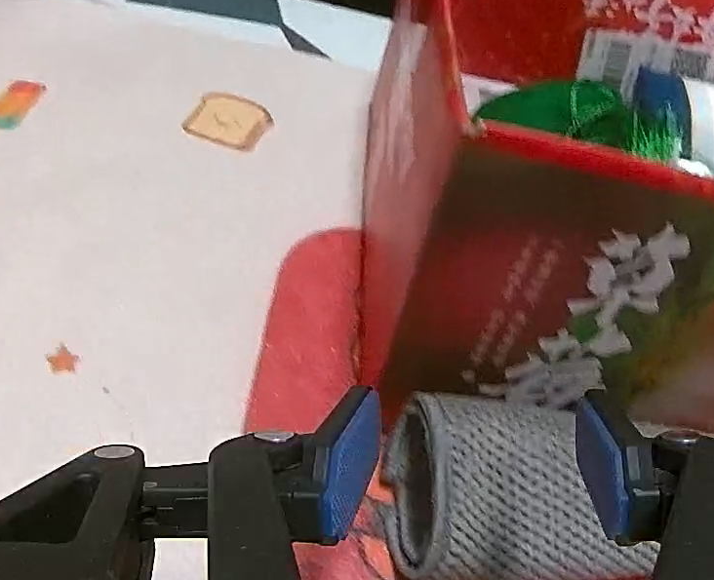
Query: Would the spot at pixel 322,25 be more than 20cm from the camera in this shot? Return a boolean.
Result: true
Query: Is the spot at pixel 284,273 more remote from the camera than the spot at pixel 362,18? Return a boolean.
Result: false
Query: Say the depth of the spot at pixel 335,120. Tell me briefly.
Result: The depth of the spot at pixel 335,120 is 38.4cm.
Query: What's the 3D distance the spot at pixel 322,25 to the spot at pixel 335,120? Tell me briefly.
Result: Between the spot at pixel 322,25 and the spot at pixel 335,120, the distance is 12.3cm.
